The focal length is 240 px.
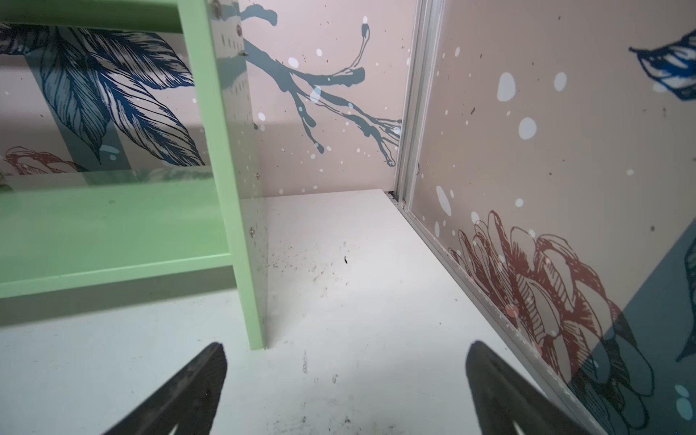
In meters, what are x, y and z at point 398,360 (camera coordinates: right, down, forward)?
(0.053, 0.142, 0.251)

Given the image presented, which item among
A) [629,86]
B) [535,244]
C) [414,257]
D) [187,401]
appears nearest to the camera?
[187,401]

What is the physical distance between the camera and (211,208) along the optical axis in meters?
0.238

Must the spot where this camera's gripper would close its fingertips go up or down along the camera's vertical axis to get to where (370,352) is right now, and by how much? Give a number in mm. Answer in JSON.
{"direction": "down", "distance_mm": 86}

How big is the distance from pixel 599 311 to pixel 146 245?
0.408 meters

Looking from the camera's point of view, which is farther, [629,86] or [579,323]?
[579,323]

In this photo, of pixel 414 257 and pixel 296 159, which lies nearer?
pixel 414 257

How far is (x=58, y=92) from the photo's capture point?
40.5 cm

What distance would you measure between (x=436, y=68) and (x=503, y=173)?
244 mm

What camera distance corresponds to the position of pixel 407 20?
1.513ft

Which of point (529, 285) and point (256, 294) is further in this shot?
point (529, 285)

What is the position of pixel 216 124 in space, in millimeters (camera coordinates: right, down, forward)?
(-77, -49, 143)

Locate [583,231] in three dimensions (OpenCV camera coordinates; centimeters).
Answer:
(23.5, 1.7, 24.2)

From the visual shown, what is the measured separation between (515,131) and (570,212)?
11.0cm

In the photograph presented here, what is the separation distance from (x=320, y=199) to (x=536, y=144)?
384 millimetres

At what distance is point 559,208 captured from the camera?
0.862 feet

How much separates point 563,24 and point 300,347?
405 millimetres

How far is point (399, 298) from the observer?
0.318 m

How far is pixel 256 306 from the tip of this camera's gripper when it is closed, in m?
0.148

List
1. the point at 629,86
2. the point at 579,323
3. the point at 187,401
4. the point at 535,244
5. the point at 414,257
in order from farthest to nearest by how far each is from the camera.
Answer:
1. the point at 414,257
2. the point at 535,244
3. the point at 579,323
4. the point at 629,86
5. the point at 187,401

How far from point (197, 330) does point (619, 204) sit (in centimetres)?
42.8

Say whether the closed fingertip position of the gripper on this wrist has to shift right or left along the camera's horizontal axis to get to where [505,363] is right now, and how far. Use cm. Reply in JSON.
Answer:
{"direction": "right", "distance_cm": 5.3}

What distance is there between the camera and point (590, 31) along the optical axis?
219 millimetres

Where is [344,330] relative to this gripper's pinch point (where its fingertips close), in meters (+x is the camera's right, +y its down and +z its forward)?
(-0.001, 0.073, 0.183)

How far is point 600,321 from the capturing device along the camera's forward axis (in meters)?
0.236

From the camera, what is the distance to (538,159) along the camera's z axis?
27.9 centimetres

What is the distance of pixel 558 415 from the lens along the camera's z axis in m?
0.061
